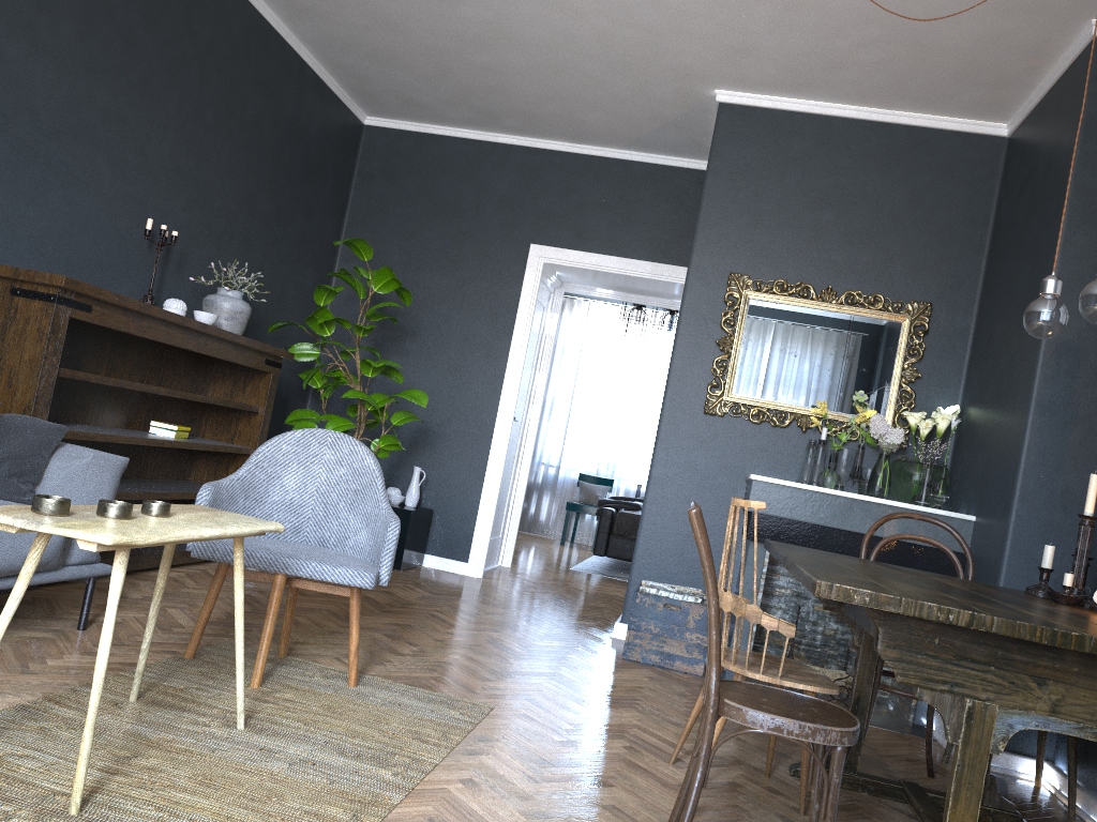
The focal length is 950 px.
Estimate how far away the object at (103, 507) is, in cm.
209.1
